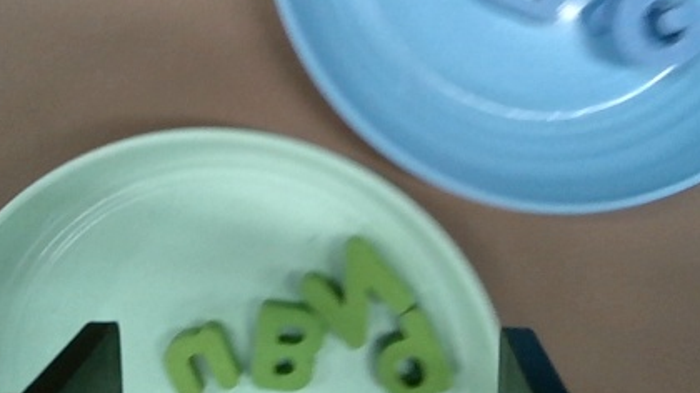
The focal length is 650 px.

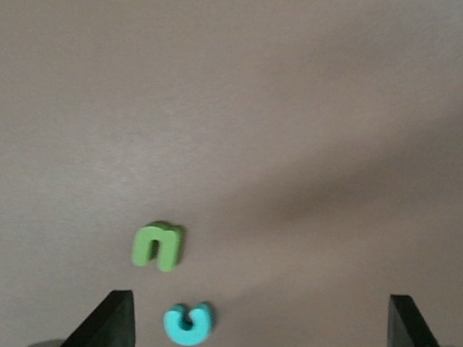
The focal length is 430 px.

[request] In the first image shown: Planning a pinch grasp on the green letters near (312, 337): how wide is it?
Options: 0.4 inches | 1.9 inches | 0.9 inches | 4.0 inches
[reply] 0.9 inches
